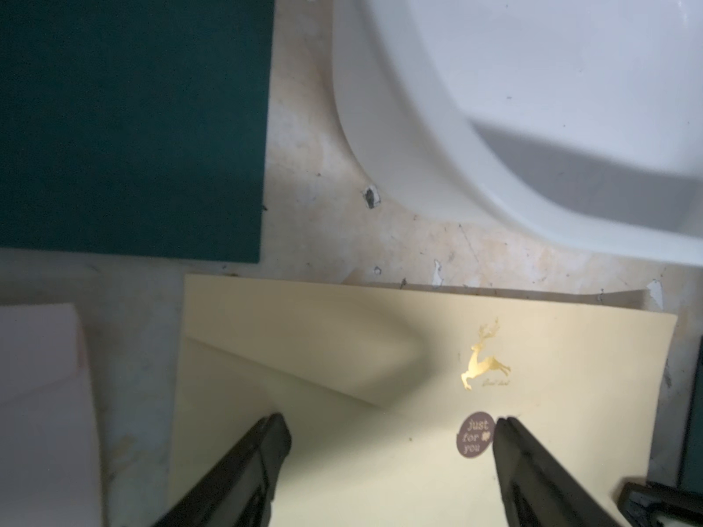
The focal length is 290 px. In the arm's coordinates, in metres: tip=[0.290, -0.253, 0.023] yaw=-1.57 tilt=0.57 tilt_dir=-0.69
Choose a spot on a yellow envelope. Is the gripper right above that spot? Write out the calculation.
Yellow envelope: pixel (347, 357)
Spot straight below the gripper: (383, 412)
Error right in the picture ≈ -0.013 m
Error up in the picture ≈ 0.021 m
Picture right, in the arm's axes = (cos(yaw), sin(yaw)) = (cos(-1.57), sin(-1.57)) = (0.001, -1.000)
Picture up, in the arm's axes = (-sin(yaw), cos(yaw)) = (1.000, 0.001)
Move = error right × picture right + error up × picture up = -0.013 × (0.001, -1.000) + 0.021 × (1.000, 0.001) = (0.021, 0.013) m
New position = tip + move = (0.290, -0.253) + (0.021, 0.013) = (0.311, -0.240) m
Length of the move = √(0.021² + 0.013²) = 0.025 m
Lined up (within 0.02 m)? 0.025 ≥ 0.02, so no
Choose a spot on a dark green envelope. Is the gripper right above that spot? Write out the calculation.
Dark green envelope: pixel (128, 88)
Spot straight below the gripper: (383, 412)
Error right in the picture ≈ -0.069 m
Error up in the picture ≈ 0.094 m
Picture right, in the arm's axes = (cos(yaw), sin(yaw)) = (cos(-1.57), sin(-1.57)) = (0.001, -1.000)
Picture up, in the arm's axes = (-sin(yaw), cos(yaw)) = (1.000, 0.001)
Move = error right × picture right + error up × picture up = -0.069 × (0.001, -1.000) + 0.094 × (1.000, 0.001) = (0.094, 0.069) m
New position = tip + move = (0.290, -0.253) + (0.094, 0.069) = (0.384, -0.184) m
Length of the move = √(0.094² + 0.069²) = 0.117 m
Lined up (within 0.02 m)? 0.117 ≥ 0.02, so no
